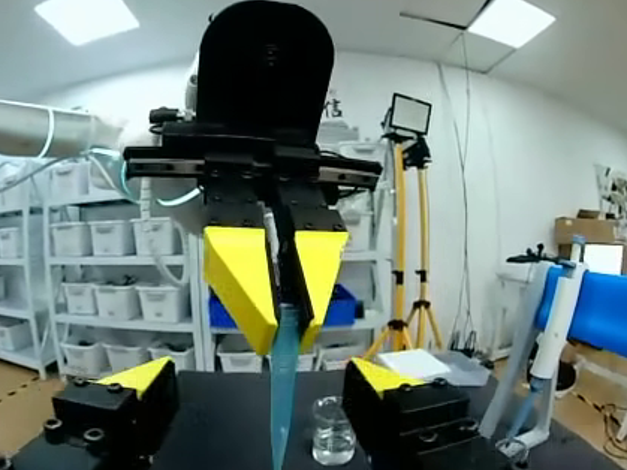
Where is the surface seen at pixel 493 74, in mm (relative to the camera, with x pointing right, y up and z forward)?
(1903, 1625, 2546)

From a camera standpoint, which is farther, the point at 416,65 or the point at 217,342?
the point at 416,65

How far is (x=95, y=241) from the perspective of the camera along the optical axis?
67.69 inches

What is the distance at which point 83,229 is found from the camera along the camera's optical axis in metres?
1.69

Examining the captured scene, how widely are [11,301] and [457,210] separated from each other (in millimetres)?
4059

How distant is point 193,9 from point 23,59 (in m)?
1.57

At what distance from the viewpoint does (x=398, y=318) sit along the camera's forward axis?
1784mm

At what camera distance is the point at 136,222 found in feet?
5.58

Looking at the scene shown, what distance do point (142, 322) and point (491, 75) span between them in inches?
147.98

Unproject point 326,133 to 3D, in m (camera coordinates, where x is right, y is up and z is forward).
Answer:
(0.119, 0.776, 2.357)

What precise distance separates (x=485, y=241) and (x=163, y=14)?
308.7cm

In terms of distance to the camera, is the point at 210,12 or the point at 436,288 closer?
the point at 210,12

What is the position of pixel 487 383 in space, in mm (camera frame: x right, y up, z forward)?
(372, -294, 528)

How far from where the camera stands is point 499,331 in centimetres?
235.6

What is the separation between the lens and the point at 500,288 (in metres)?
2.45

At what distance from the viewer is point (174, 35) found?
6.197ft

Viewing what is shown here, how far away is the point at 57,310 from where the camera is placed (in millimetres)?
1761

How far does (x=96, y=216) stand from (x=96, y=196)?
552mm

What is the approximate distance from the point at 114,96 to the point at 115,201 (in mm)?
1023

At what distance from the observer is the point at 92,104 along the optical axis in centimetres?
216.8
